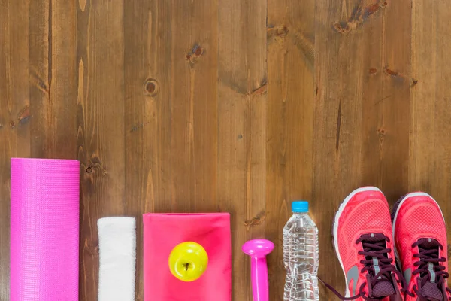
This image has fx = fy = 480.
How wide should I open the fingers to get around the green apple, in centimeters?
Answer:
7.4 centimeters
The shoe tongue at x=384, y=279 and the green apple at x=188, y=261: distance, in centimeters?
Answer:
38.2 centimeters
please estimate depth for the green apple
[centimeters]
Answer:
87.3 centimeters
